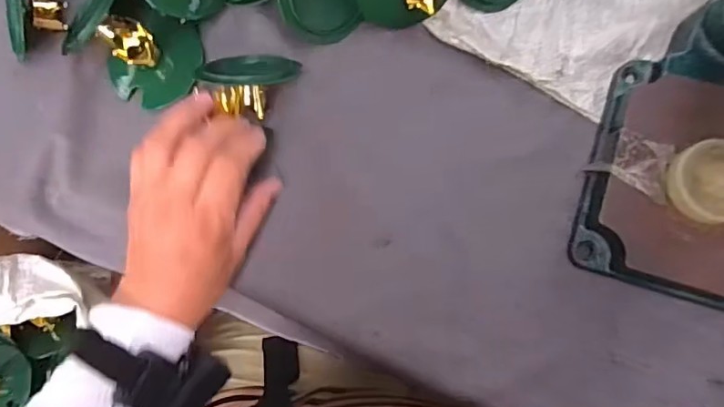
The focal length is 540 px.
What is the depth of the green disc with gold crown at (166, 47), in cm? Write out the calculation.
Endpoints: (108, 60), (204, 60)
Real span ≈ 7.5 cm
Apparent span = 204 − 108 = 96 px
Distance from the camera = focal length × real span / apparent span = 540 × 7.5 / 96 = 42.2 cm
